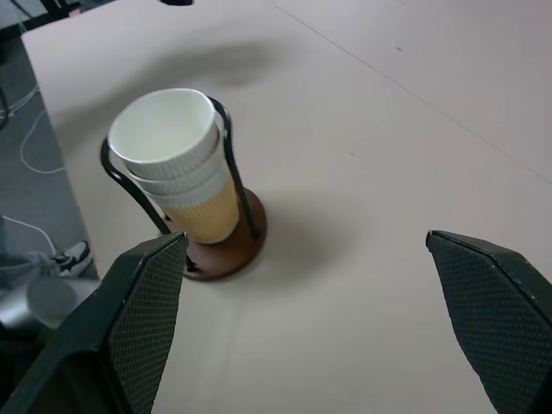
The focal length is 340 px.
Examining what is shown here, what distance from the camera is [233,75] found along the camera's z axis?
1.512 feet

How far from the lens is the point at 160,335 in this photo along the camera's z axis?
79mm

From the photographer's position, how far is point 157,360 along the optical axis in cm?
7.6

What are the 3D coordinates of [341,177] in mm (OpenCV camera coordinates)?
(69, -31, 346)

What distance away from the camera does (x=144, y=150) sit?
21.8 centimetres

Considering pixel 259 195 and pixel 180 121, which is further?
pixel 259 195

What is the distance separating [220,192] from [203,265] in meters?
0.08

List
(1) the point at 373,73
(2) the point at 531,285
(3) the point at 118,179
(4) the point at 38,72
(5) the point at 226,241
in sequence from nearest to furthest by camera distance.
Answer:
1. (2) the point at 531,285
2. (3) the point at 118,179
3. (5) the point at 226,241
4. (1) the point at 373,73
5. (4) the point at 38,72

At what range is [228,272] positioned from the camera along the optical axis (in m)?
0.30

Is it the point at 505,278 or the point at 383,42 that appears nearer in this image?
the point at 505,278

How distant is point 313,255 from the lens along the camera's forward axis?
30.2 cm

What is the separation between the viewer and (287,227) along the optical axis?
321 millimetres

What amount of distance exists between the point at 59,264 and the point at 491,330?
1360 mm

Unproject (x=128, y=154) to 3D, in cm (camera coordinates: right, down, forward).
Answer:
(-9.0, -3.3, 21.2)

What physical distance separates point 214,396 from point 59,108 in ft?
1.45

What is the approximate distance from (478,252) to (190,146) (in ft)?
0.52

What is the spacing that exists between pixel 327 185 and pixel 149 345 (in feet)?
0.94

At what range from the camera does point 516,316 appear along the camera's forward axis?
0.07 metres

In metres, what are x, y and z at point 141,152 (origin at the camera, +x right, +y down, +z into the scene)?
(-0.083, -0.035, 0.217)

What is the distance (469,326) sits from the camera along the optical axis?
8.2 centimetres

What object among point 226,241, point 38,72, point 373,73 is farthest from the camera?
point 38,72

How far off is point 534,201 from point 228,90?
0.35 meters
